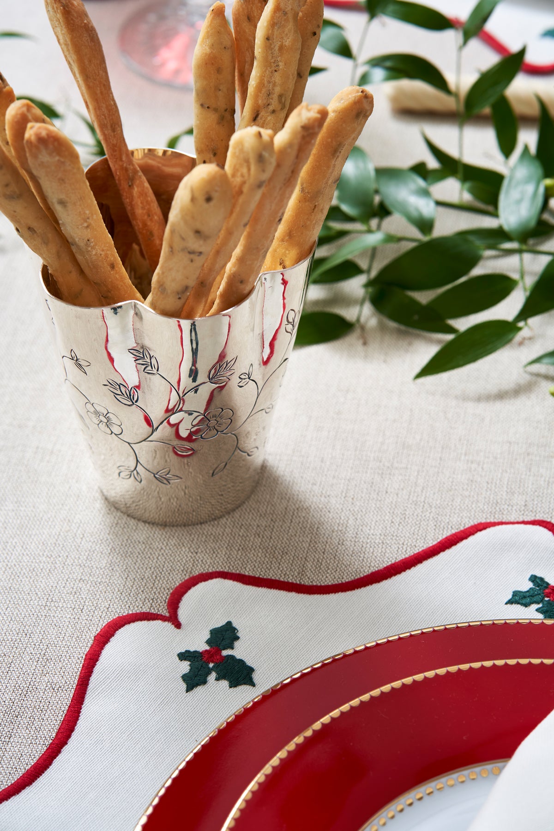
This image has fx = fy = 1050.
### Length of the straight line joining the breadstick at (271, 203) and the green leaf at (431, 263)?
19.3 centimeters

### How about the silver cup at (177, 397), does it exceed 20 centimeters across? Yes or no?
no

### How wide is the green leaf at (431, 263) from the gripper's point of view?
2.3 centimeters

### How long is the green leaf at (431, 263) physically?
5.4 centimeters

